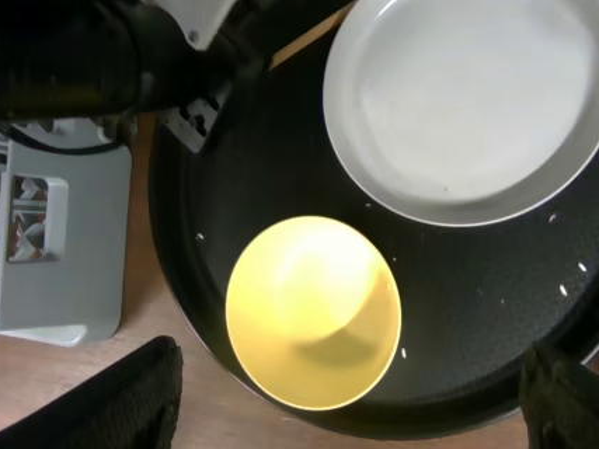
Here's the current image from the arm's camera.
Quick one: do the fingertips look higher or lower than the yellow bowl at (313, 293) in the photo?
lower

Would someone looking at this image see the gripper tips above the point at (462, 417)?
yes

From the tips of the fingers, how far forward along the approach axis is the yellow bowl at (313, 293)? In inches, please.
7.6 inches

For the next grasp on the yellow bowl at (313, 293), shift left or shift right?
left

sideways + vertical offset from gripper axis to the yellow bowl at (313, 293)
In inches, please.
left by 1.0 inches, then down by 5.0 inches

